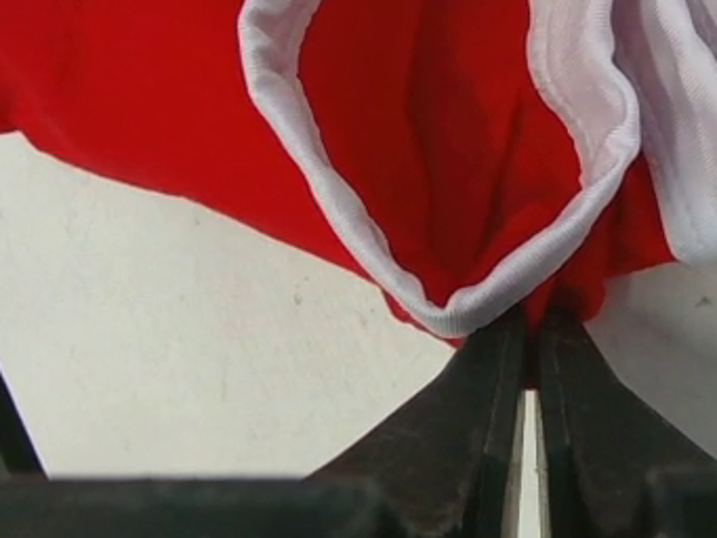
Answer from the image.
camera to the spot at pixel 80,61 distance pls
20.5 centimeters
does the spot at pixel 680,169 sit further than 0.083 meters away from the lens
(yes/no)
yes
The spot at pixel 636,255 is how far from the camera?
13.3 centimeters
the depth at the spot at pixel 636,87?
12.5 centimeters
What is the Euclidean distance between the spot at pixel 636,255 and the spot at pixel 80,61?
12.9 centimeters
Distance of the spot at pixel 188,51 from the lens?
18.8 centimeters
